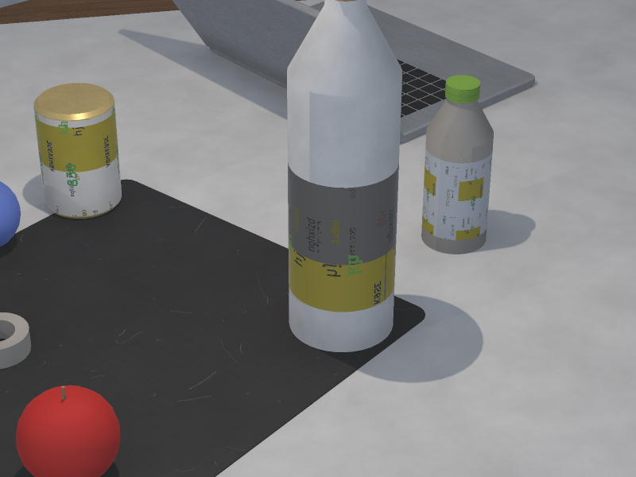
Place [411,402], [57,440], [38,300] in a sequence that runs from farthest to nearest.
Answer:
[38,300] → [411,402] → [57,440]

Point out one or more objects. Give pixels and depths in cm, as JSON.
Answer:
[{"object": "can", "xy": [78, 149], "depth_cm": 132.8}]

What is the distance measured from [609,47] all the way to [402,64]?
0.261 m

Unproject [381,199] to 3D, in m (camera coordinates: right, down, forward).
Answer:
(0.049, -0.031, 1.127)

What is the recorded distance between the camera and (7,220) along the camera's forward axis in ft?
4.241

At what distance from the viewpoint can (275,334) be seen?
47.70 inches

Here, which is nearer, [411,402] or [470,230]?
[411,402]

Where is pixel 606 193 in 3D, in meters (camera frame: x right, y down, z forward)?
(0.282, -0.044, 1.417)

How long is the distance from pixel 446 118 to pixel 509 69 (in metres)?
0.388

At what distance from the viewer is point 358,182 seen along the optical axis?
3.636ft

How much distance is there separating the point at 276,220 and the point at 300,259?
21.3cm

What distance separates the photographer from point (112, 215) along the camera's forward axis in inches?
54.21

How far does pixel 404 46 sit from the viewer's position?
66.31 inches

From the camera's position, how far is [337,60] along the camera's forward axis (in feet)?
3.501

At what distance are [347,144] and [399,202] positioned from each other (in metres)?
0.319

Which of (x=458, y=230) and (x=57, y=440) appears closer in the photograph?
(x=57, y=440)

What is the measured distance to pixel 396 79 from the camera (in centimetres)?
108.9

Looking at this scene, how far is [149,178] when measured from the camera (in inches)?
56.69
